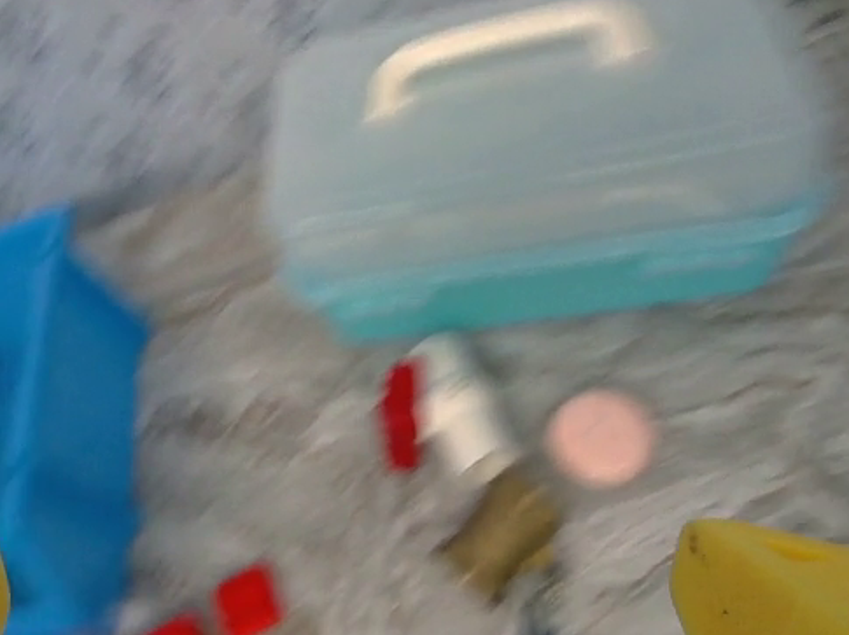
Input: Say someone nudges the red lego at (249, 609) straight toward the middle of the picture. Would it slide left or right? Return JSON.
Output: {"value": "right"}
Input: Reading the photo left to right like a line of English text, do you come to the red lego at (249, 609) before or after the photo's centre? Return JSON.
Output: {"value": "before"}
